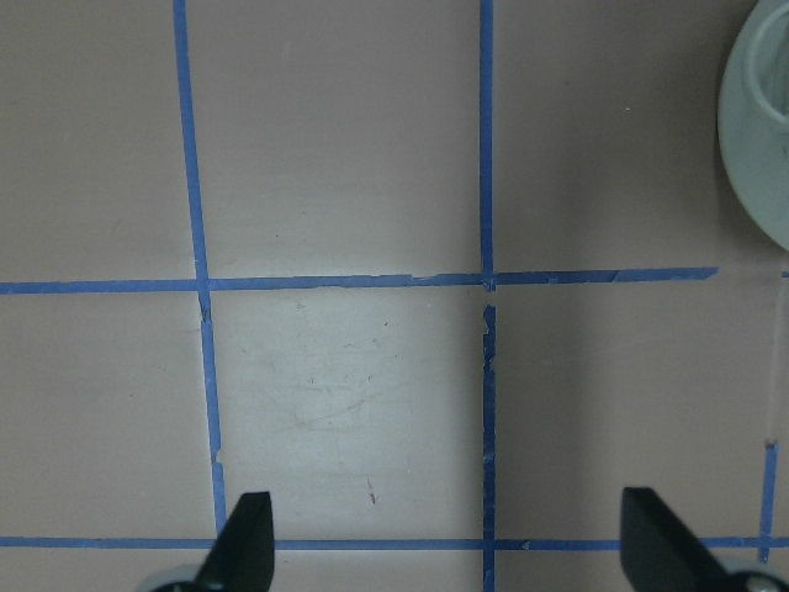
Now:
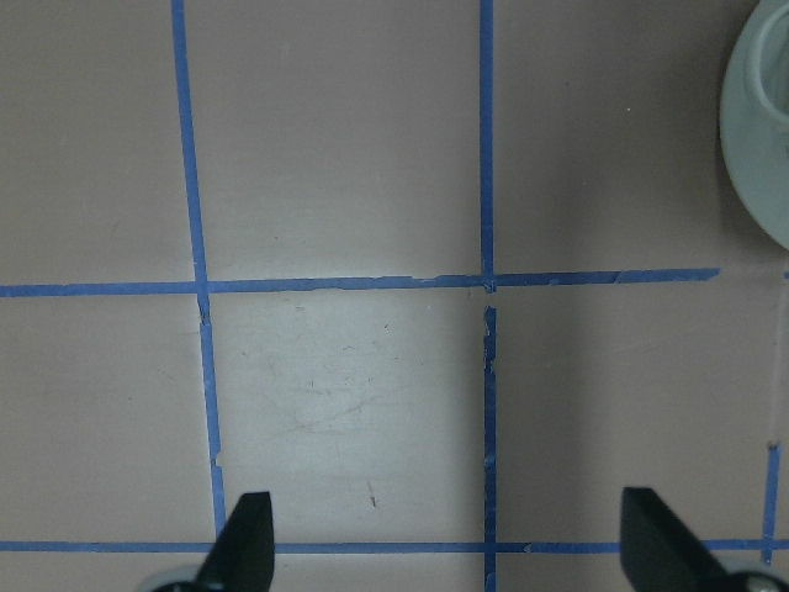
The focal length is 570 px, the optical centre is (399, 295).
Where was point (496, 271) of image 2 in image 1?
[495, 270]
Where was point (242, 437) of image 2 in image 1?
[242, 434]
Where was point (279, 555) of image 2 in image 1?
[279, 552]
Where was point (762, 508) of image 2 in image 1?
[760, 506]
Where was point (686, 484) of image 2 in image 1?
[684, 481]
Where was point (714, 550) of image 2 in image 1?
[712, 548]
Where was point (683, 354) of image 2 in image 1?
[681, 352]
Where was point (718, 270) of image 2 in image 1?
[716, 269]
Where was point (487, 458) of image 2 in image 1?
[486, 455]
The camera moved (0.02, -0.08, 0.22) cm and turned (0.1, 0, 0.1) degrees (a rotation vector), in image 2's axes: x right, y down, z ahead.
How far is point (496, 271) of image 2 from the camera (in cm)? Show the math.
Same point in image 1: (495, 270)
Lens distortion: small
Without the rotation = (495, 270) rotated by (-0.1, 0, -0.1) degrees = (495, 271)
Shift in x = 495 - 496 = -1 px, too small to triangulate
Depth ~ 46.6 cm
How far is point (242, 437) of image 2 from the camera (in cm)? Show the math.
Same point in image 1: (242, 434)
Lens distortion: small
Without the rotation = (242, 434) rotated by (-0.1, 0, -0.1) degrees = (242, 435)
Shift in y = 435 - 437 = -2 px, too small to triangulate
Depth ~ 49.9 cm
